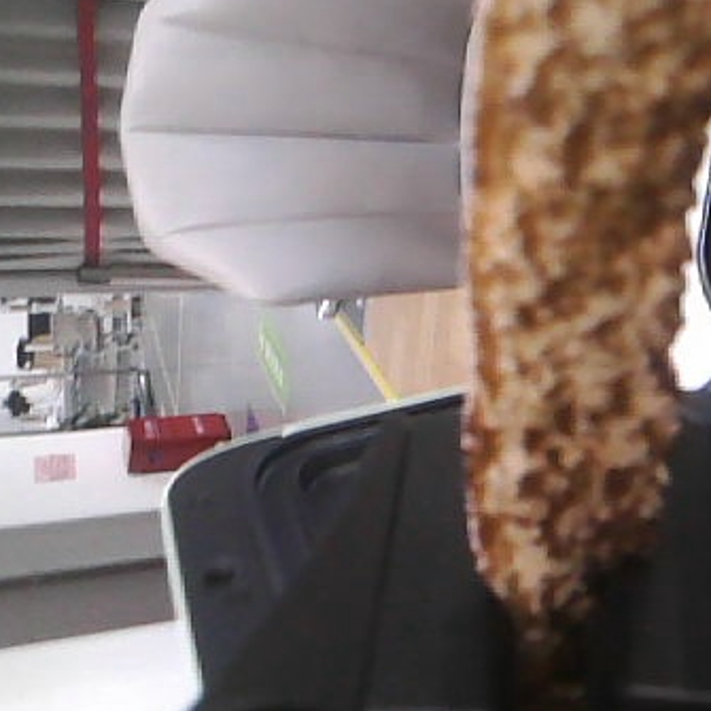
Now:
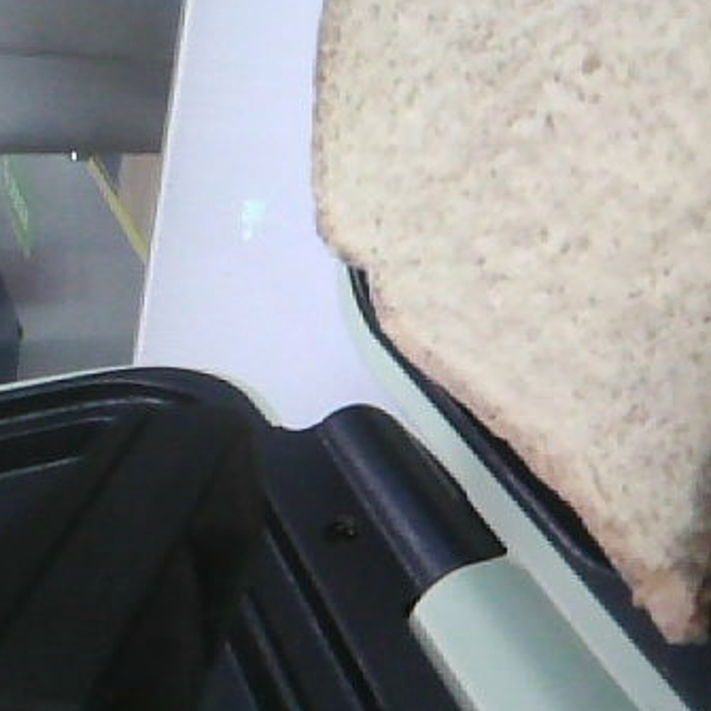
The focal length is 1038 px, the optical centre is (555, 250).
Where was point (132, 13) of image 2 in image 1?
[400, 177]
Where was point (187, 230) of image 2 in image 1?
hidden
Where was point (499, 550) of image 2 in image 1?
out of view
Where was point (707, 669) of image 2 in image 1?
out of view
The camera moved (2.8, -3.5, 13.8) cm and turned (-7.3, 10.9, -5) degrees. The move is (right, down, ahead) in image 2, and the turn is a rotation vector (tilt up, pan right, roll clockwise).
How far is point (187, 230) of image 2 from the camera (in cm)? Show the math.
Match in image 1: hidden, so can't triangulate
Depth by eye ≈ 48.9 cm
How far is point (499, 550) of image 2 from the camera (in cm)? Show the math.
Match in image 1: out of view, so can't triangulate
Depth by eye ≈ 18.3 cm
